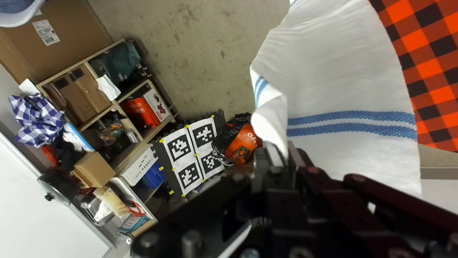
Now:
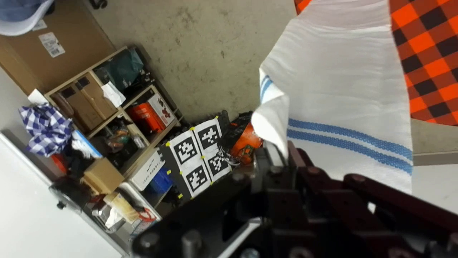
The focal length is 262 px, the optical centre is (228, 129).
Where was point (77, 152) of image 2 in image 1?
[68, 145]
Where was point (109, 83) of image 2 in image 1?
[104, 76]
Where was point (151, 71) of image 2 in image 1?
[148, 66]
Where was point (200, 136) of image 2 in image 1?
[195, 134]
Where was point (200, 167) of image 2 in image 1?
[193, 164]
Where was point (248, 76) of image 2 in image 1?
[247, 78]
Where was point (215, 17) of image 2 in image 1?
[216, 16]
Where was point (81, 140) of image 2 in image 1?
[73, 133]
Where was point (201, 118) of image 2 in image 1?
[197, 115]
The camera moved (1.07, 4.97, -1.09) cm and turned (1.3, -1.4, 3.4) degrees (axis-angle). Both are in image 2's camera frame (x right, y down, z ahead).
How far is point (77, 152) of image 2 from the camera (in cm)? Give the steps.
In image 1: (68, 145)
Lens distortion: small
Corrected for the turn = (68, 145) rotated by (-1.3, 1.4, -3.4) degrees = (78, 160)
Parallax in y = 160 - 152 = 8 px, too small to triangulate
Depth by eye ≈ 167.4 cm
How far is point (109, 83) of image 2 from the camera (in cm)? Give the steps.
In image 1: (104, 76)
Lens distortion: small
Corrected for the turn = (104, 76) rotated by (-1.3, 1.4, -3.4) degrees = (110, 90)
Parallax in y = 90 - 83 = 7 px, too small to triangulate
Depth by eye ≈ 183.6 cm
